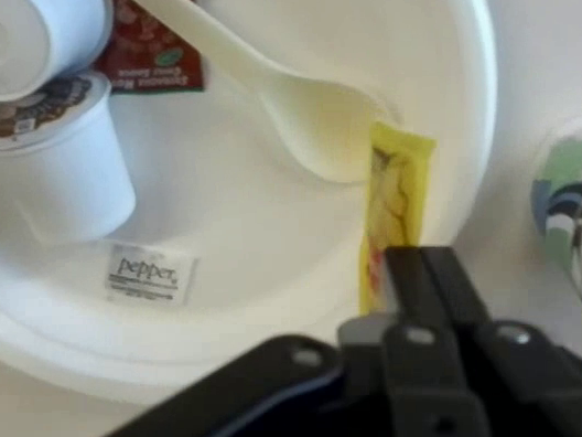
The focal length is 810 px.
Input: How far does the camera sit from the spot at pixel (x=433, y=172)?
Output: 30.6 cm.
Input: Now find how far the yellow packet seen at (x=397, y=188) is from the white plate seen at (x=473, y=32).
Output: 12.7 cm.
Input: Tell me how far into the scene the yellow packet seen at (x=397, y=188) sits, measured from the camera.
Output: 17.3 cm.
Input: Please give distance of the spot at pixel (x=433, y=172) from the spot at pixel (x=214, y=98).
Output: 8.7 cm.
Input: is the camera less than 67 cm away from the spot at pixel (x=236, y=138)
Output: Yes.
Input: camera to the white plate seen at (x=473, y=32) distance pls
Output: 28.0 cm.
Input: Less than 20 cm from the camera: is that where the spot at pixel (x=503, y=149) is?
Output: No.
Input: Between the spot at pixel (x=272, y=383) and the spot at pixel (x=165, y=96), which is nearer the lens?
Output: The spot at pixel (x=272, y=383).
